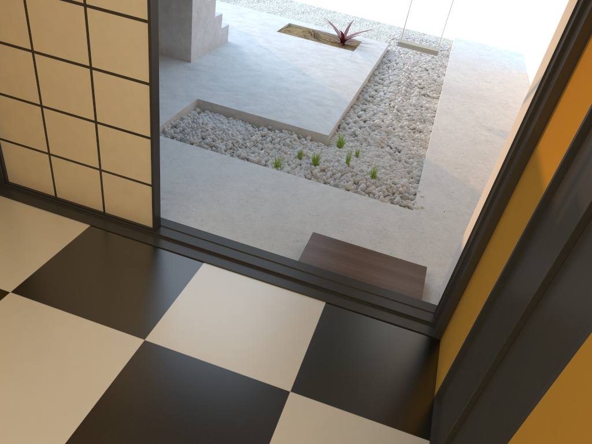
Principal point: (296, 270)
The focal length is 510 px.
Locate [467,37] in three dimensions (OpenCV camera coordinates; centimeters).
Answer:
(380, -514, 1127)

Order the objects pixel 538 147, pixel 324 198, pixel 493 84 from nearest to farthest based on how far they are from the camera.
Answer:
pixel 538 147, pixel 324 198, pixel 493 84

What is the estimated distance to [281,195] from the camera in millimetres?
3531

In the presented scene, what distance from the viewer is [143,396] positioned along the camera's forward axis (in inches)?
77.6

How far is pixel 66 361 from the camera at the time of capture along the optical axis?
80.3 inches

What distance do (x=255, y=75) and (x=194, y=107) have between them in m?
0.99

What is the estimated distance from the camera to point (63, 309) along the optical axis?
2250 millimetres

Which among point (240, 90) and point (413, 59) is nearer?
point (240, 90)

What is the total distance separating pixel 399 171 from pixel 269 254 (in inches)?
72.4

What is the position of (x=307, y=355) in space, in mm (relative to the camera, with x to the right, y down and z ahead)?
(53, 380, 2265)

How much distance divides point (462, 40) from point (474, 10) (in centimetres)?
727

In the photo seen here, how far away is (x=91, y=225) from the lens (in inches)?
108

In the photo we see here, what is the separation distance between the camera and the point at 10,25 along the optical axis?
2.30 metres

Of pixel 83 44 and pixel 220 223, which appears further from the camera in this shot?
pixel 220 223

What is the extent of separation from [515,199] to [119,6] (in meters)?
1.76

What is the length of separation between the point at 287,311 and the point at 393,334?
20.5 inches

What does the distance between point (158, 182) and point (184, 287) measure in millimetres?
566

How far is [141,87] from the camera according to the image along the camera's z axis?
90.1 inches

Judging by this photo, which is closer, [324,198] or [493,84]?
[324,198]

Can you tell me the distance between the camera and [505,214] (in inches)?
77.6

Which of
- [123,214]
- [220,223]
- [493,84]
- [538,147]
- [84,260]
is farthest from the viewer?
[493,84]

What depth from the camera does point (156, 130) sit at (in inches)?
95.1

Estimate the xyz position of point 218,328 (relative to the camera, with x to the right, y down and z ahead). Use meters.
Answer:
(-0.35, 0.26, 2.31)
